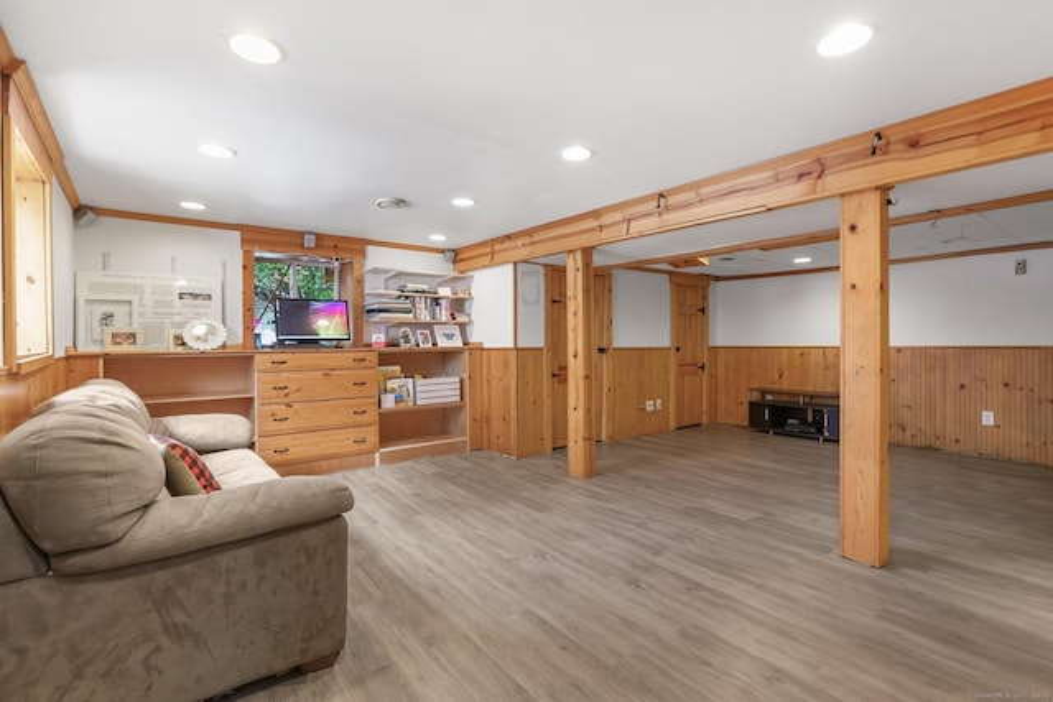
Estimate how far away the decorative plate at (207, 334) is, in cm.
418.0
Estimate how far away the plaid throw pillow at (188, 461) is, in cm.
196.3
